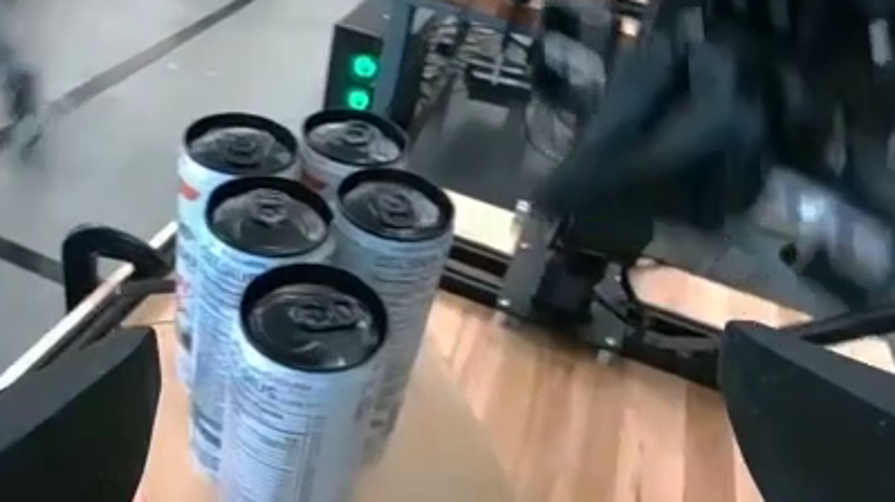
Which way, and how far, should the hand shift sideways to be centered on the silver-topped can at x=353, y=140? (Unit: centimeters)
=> left: 1.9 cm
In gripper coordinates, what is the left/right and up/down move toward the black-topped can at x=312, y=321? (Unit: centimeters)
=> left: 3.1 cm, then down: 5.9 cm
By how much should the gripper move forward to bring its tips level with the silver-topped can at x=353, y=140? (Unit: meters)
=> 0.255 m
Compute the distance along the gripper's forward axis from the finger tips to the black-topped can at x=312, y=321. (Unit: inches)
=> 5.2 in
